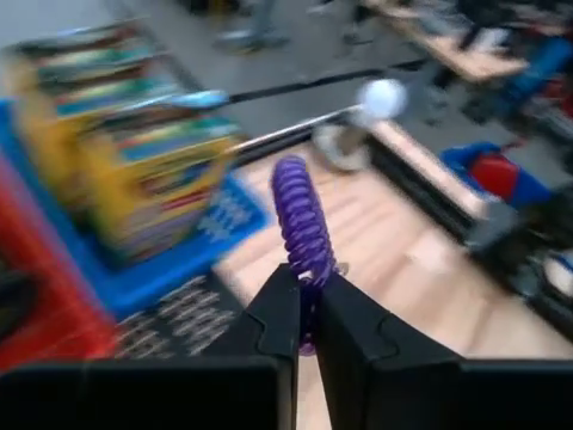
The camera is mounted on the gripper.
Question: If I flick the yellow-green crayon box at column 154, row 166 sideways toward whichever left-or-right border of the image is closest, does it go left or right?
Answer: left

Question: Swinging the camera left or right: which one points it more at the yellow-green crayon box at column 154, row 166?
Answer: left

